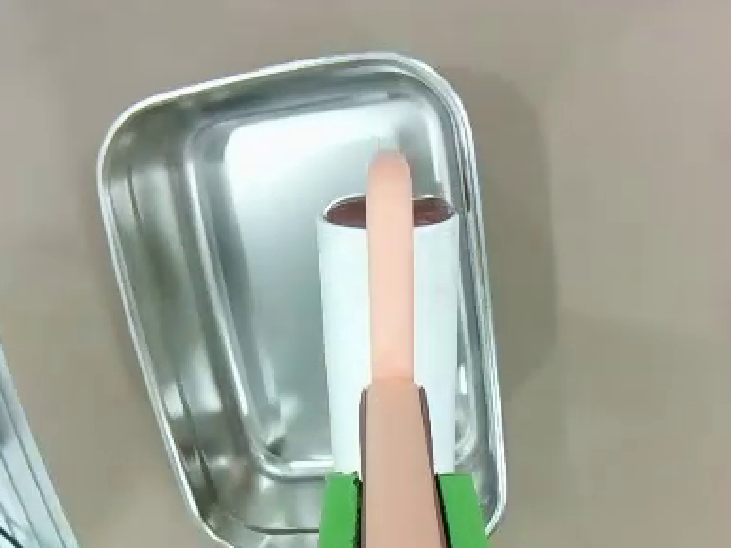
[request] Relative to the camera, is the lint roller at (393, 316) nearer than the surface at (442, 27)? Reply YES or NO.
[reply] YES
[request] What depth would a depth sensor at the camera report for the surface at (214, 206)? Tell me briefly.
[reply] It's about 284 mm away.
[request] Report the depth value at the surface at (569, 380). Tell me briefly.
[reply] Depth: 282 mm.
